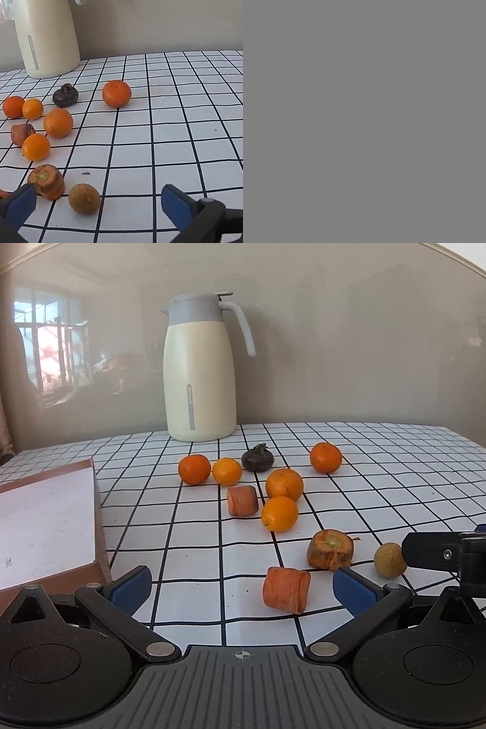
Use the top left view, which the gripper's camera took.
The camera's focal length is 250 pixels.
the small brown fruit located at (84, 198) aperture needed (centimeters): 2.8
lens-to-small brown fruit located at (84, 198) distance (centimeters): 20.2
